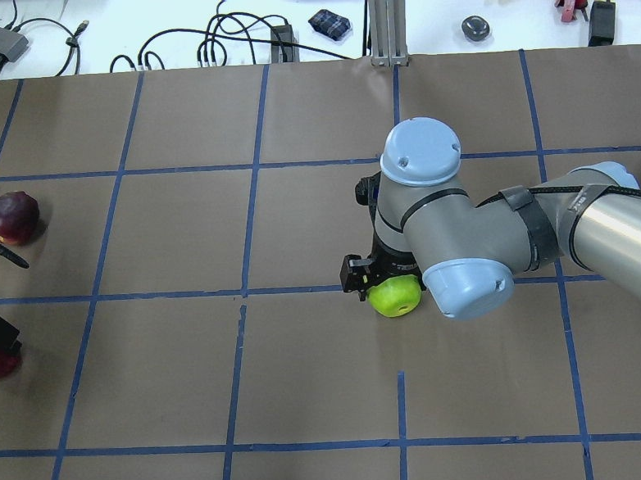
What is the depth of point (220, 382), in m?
0.84
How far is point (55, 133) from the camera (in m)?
1.05
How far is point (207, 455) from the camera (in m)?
0.80
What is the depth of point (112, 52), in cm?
122.9
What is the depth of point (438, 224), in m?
0.54
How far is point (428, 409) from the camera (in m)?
0.80
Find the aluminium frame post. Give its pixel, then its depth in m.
(387, 19), 0.973 m
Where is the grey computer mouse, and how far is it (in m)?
(475, 28), 1.195 m
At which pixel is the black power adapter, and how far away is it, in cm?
(602, 14), 117.9 cm
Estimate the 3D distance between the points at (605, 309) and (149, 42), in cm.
106.6
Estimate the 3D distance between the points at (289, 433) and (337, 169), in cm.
45.3
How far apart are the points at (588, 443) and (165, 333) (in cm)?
63.4
